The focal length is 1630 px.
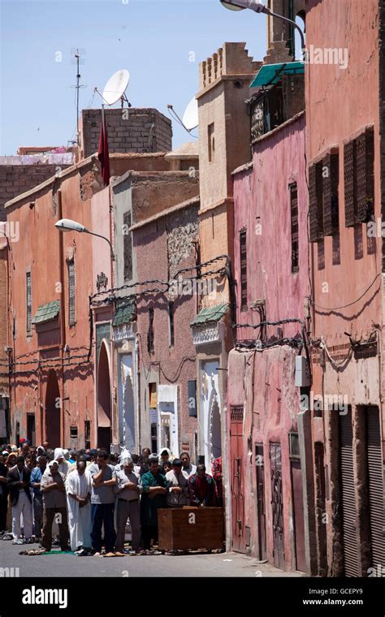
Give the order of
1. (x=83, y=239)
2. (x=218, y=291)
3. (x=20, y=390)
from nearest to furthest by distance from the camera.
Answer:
(x=218, y=291) → (x=83, y=239) → (x=20, y=390)

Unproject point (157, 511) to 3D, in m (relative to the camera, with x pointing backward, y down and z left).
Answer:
(-24.64, 3.06, 0.53)

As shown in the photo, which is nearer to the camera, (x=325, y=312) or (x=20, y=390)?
(x=325, y=312)

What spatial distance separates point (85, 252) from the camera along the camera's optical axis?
38.9 metres

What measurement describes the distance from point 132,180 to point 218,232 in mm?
7150

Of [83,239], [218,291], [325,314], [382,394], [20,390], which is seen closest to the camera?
[382,394]

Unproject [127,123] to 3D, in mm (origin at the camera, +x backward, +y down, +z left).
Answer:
(-43250, -4903, 1735)

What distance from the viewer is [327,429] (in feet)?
66.0

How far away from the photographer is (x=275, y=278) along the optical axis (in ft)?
77.4

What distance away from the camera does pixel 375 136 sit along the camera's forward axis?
1773 cm

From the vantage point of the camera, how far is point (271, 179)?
77.8 ft

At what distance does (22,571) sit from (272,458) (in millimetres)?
4170

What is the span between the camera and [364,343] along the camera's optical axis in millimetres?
18422

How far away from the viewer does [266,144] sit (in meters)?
24.0

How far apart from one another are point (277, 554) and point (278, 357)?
2.77m

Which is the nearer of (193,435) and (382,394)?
(382,394)

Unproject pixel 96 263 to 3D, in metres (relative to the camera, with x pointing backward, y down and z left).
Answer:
(-37.59, -1.04, 2.22)

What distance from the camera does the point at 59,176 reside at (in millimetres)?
41344

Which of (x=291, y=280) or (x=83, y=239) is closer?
(x=291, y=280)

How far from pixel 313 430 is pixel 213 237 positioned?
275 inches

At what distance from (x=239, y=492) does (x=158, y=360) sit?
6.72m

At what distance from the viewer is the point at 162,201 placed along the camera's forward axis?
112 ft

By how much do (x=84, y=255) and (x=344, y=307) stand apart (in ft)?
65.9
